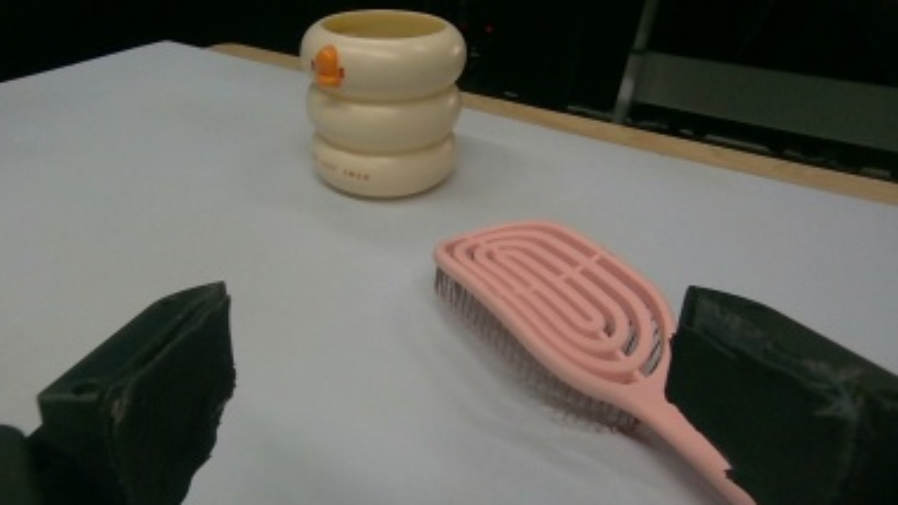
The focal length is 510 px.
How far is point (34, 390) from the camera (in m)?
0.213
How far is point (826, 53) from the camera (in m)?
1.371
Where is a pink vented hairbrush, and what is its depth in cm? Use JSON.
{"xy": [573, 315], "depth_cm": 20.7}
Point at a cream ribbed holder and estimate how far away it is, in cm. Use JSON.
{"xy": [383, 55], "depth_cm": 28.1}
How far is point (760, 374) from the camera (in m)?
0.072
